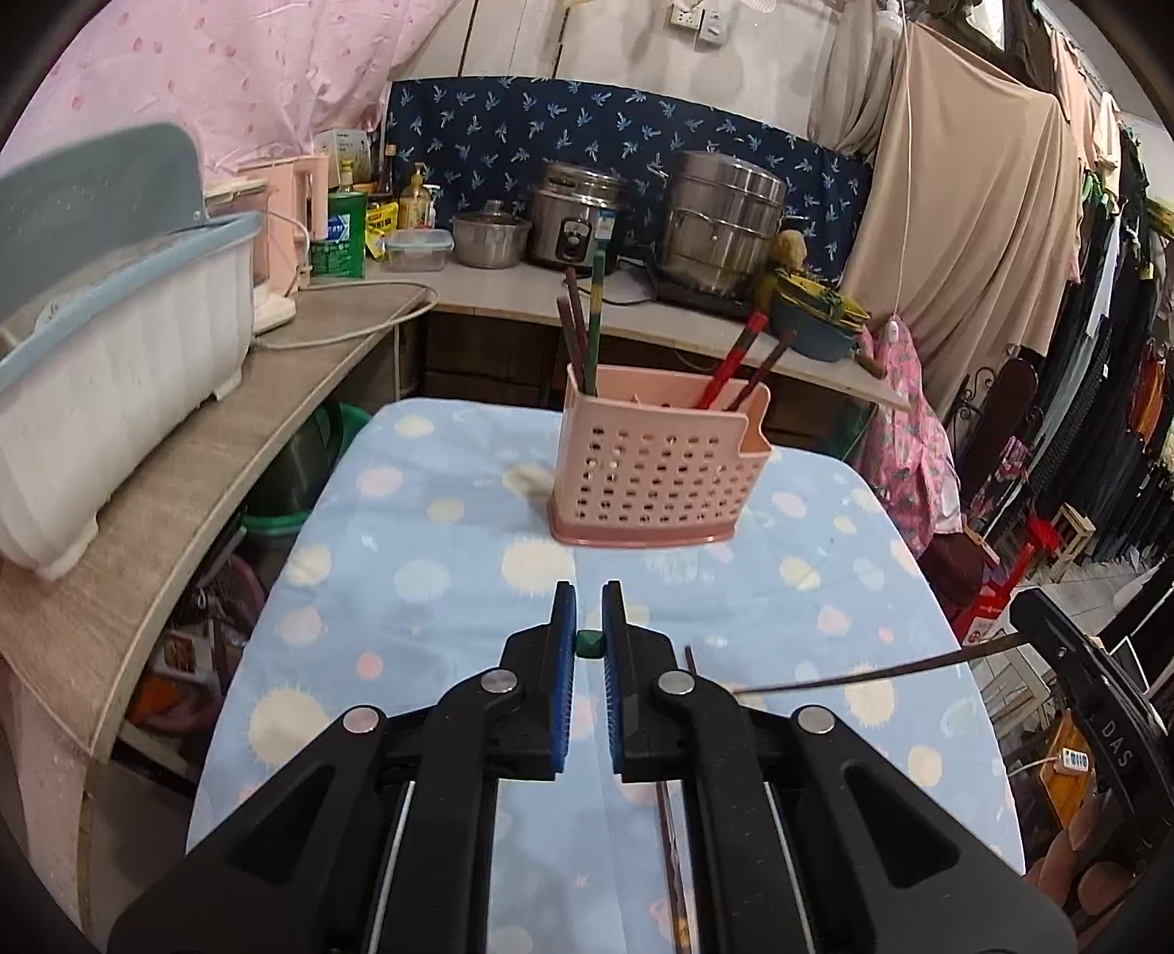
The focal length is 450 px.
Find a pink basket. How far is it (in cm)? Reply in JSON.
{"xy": [642, 475], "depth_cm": 36.0}
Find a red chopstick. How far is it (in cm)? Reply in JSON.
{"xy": [756, 323], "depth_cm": 36.1}
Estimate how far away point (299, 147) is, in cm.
63.3
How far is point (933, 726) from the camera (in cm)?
27.6
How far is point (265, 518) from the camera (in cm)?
52.0
